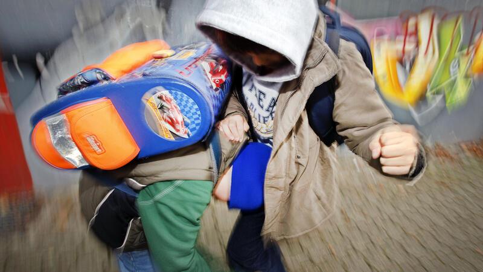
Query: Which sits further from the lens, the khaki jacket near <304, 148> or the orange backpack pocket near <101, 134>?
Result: That's the khaki jacket.
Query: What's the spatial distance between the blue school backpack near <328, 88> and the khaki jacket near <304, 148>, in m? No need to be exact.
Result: Around 0.18 metres, point to point.
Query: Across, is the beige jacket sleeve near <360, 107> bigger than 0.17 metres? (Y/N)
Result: N
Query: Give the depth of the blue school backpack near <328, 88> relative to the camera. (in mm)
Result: Estimated at 954 millimetres.
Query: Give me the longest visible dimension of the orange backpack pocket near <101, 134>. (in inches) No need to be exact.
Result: 6 inches.
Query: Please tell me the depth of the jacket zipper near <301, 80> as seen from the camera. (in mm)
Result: Roughly 929 millimetres from the viewpoint.
